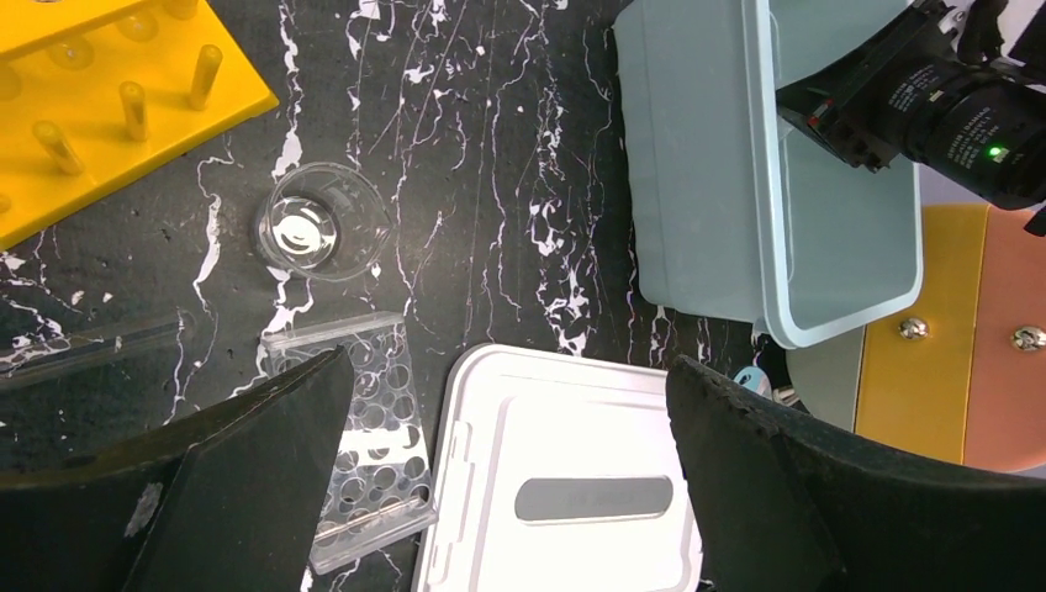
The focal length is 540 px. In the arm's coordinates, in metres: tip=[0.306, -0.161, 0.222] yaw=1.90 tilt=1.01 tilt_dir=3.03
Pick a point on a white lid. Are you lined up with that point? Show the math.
White lid: pixel (560, 486)
Going straight down, the gripper lands at: (333, 332)
Gap right in the picture ≈ 0.173 m
Gap up in the picture ≈ -0.125 m
Picture right, in the arm's axes = (cos(yaw), sin(yaw)) = (cos(1.90), sin(1.90)) = (-0.323, 0.946)
Picture up, in the arm's axes = (-sin(yaw), cos(yaw)) = (-0.946, -0.323)
Move = gap right * picture right + gap up * picture up = 0.173 * (-0.323, 0.946) + (-0.125) * (-0.946, -0.323) = (0.062, 0.204) m
Goal = tip + move = (0.306, -0.161) + (0.062, 0.204) = (0.368, 0.043) m
Length of the move = sqrt(0.062^2 + 0.204^2) = 0.213 m
Lined up (within 0.02 m)? 0.213 >= 0.02, so no
